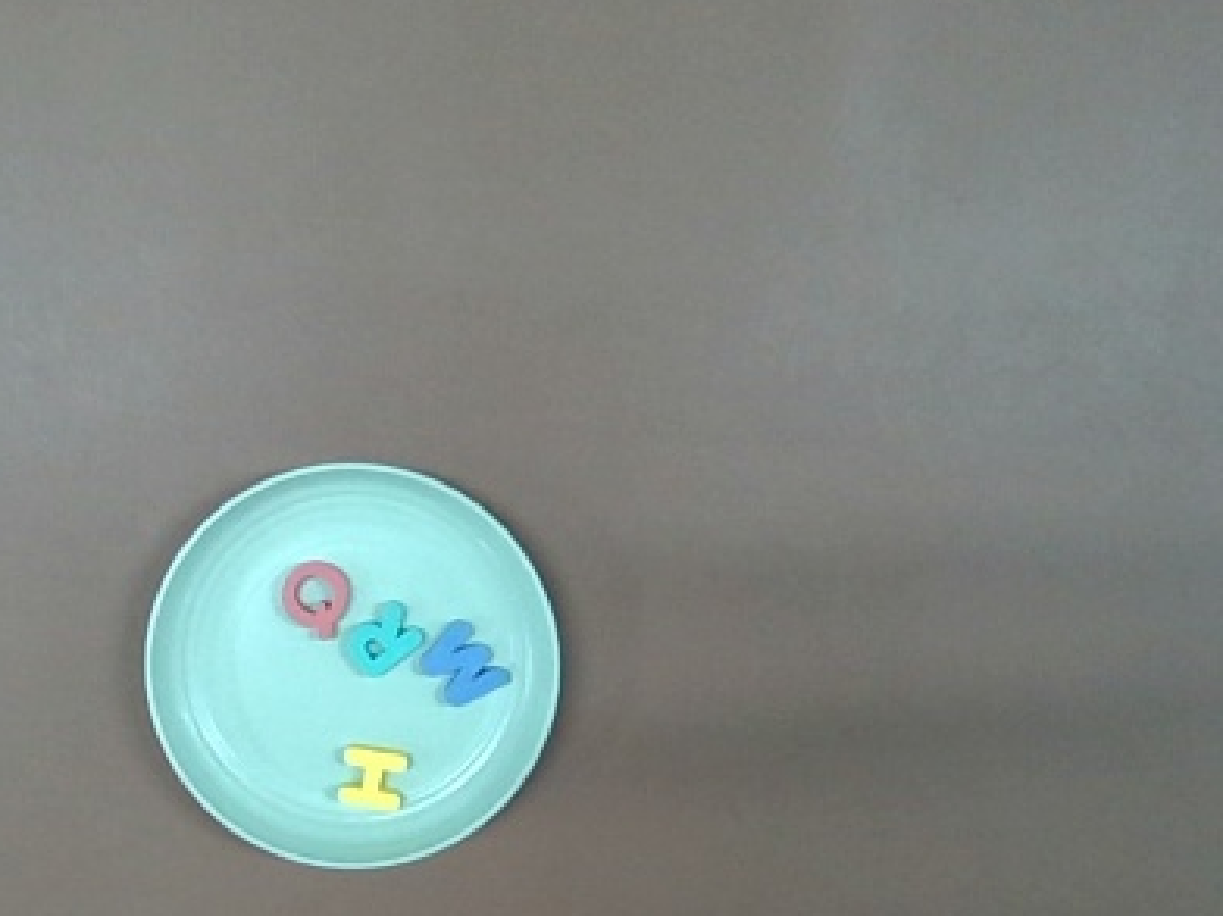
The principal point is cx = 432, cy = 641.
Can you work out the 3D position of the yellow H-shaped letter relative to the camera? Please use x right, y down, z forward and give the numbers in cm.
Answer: [-2.8, 6.0, 61.0]
